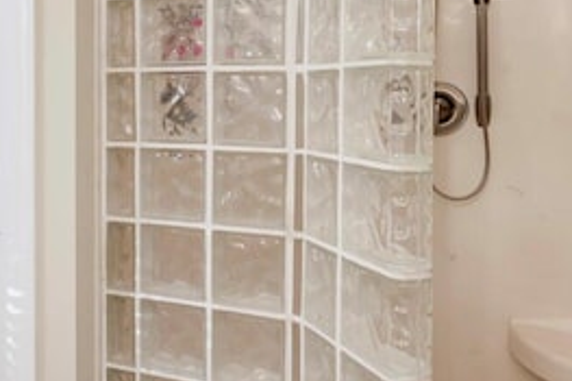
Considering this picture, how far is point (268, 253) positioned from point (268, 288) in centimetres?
10

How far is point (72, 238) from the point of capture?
5.70 feet

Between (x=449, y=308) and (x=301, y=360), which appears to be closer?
(x=301, y=360)

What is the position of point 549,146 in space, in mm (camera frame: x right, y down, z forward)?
(903, -175, 2379)

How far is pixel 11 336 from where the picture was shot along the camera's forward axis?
181 centimetres

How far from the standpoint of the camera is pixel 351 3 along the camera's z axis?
4.87 ft

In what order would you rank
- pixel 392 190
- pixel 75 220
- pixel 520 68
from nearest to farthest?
pixel 392 190
pixel 75 220
pixel 520 68

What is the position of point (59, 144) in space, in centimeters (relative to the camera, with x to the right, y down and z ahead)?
(-64, -13, 171)

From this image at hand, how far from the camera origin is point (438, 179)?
98.0 inches

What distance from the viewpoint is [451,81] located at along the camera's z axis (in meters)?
2.42

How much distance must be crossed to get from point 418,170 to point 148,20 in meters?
0.87

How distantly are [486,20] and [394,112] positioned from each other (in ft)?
3.61

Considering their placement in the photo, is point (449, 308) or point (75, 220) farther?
point (449, 308)

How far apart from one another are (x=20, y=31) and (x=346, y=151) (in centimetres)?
99

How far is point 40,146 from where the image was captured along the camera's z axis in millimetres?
1713

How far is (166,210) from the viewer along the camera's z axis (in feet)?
5.97

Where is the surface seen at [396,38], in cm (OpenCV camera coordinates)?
(23, -33, 137)

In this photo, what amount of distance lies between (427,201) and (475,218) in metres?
1.11

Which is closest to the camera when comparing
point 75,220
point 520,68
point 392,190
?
point 392,190

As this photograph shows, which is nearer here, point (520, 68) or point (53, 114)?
point (53, 114)

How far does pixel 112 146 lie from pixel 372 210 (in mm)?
784

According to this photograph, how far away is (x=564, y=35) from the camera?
7.53ft

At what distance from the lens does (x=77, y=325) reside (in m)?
1.78
